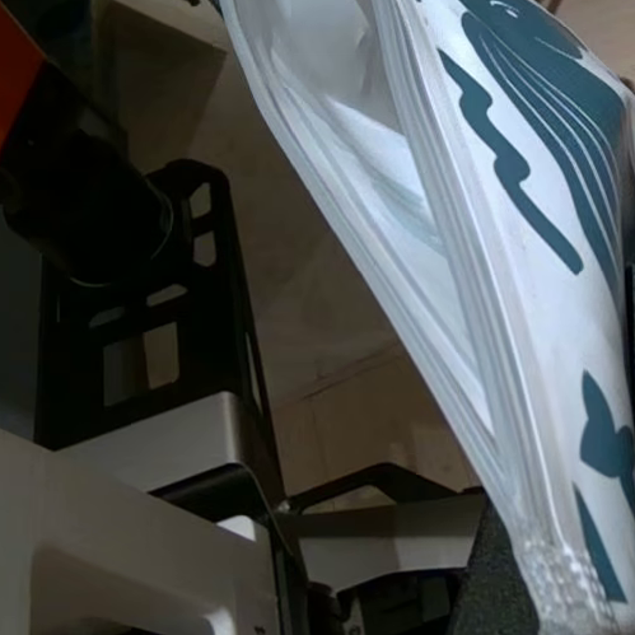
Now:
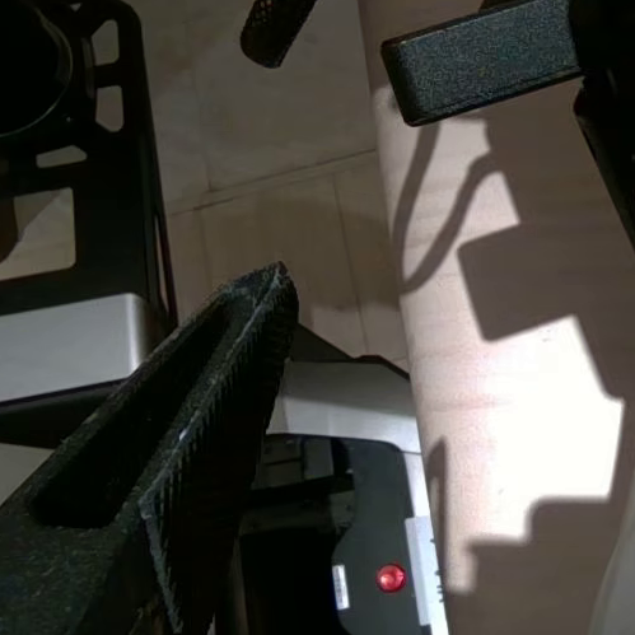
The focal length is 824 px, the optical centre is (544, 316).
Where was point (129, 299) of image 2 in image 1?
[224, 397]
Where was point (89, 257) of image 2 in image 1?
[190, 372]
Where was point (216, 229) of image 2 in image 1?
[327, 412]
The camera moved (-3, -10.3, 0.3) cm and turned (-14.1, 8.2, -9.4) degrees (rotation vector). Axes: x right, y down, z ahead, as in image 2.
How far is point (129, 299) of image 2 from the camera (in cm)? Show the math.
In image 1: (224, 397)
Lens distortion: small
Corrected for the turn = (224, 397) rotated by (14.1, -8.2, 9.4) degrees = (81, 123)
Disparity in y = 123 - 299 = -176 px
Pixels from centre = 123 - 316 = -193 px
Depth = (focal length * move down - pixels from centre * move ahead) / disparity = (824 * (-10.3) - (-193) * 0.3) / (-176) = (-8487.2 - (-57.9)) / (-176) = -8429.3 / (-176) = 47.9 cm
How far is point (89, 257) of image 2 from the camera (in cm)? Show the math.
In image 1: (190, 372)
Lens distortion: small
Corrected for the turn = (190, 372) rotated by (14.1, -8.2, 9.4) degrees = (42, 89)
Disparity in y = 89 - 257 = -168 px
Pixels from centre = 89 - 316 = -227 px
Depth = (focal length * move down - pixels from centre * move ahead) / disparity = (824 * (-10.3) - (-227) * 0.3) / (-168) = (-8487.2 - (-68.1)) / (-168) = -8419.1 / (-168) = 50.1 cm
